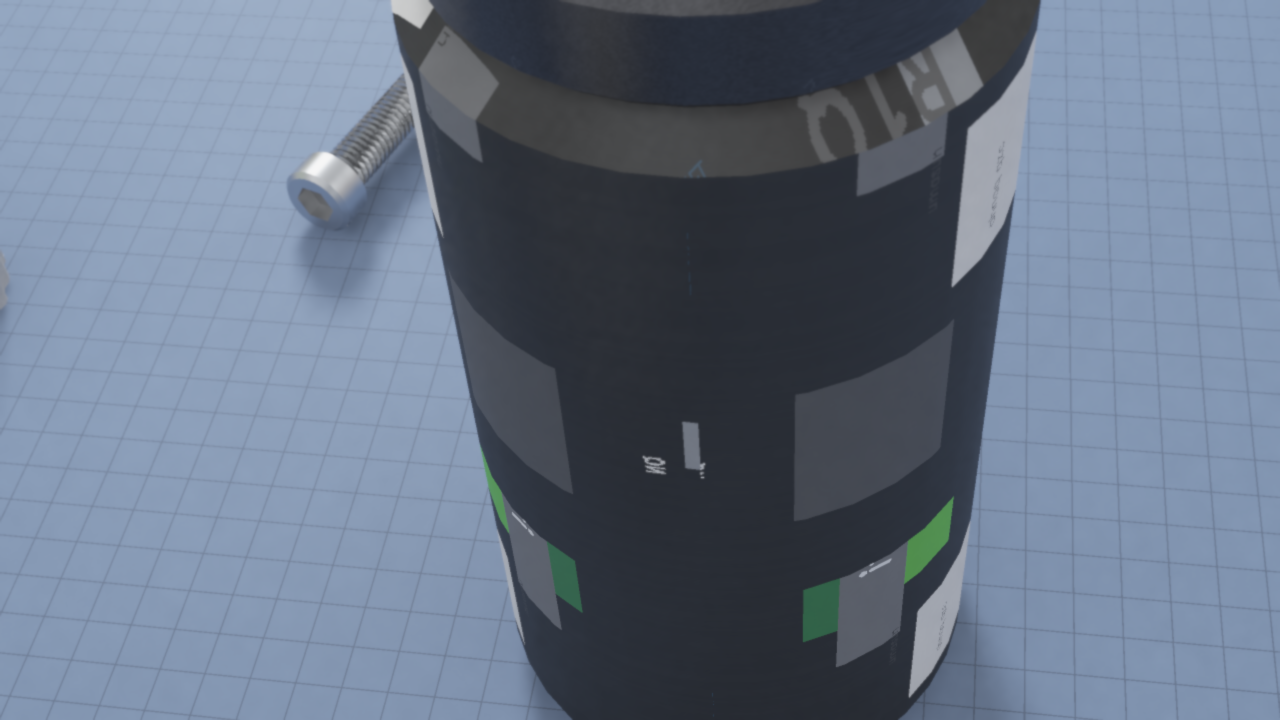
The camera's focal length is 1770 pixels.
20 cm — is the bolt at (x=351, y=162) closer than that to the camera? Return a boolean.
False
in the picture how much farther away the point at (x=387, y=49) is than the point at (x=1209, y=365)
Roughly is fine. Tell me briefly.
About 8 cm further away.
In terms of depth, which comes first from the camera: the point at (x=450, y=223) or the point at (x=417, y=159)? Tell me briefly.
The point at (x=450, y=223) is in front.
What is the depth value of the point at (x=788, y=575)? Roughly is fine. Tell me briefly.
Looks like 23 cm.
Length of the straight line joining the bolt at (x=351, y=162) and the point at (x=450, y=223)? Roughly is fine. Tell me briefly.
Roughly 16 cm.
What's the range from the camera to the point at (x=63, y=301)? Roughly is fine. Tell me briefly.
Around 36 cm.
